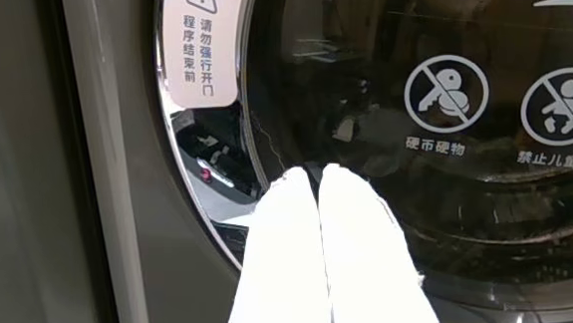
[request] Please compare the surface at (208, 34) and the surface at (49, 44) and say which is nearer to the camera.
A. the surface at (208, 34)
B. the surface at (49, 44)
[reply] A
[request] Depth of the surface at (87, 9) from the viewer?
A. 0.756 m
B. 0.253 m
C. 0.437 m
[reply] C
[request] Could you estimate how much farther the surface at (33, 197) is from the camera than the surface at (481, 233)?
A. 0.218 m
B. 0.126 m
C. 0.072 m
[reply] C
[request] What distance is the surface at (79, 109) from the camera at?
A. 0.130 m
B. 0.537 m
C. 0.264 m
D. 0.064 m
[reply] B
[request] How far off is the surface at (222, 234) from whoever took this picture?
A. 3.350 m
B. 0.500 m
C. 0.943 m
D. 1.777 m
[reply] B
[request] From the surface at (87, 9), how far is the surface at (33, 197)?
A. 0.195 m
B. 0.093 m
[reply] A
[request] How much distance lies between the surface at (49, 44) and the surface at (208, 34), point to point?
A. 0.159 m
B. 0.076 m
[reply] A
